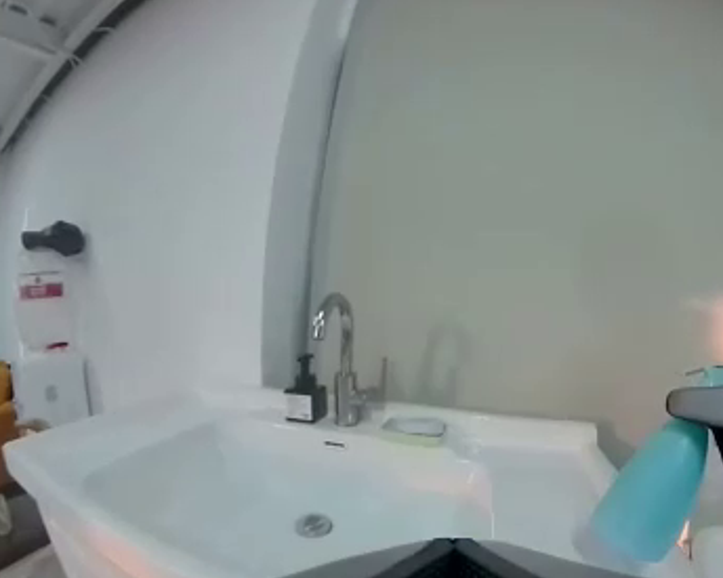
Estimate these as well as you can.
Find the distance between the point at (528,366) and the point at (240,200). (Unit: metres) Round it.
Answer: 0.85 metres
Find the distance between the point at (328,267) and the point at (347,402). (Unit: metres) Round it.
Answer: 0.43 metres
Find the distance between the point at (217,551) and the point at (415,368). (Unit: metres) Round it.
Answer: 0.59 metres
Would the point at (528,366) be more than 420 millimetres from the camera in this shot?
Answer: yep
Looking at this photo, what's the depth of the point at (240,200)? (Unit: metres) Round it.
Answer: 0.87 metres
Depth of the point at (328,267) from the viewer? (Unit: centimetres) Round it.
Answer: 93 centimetres
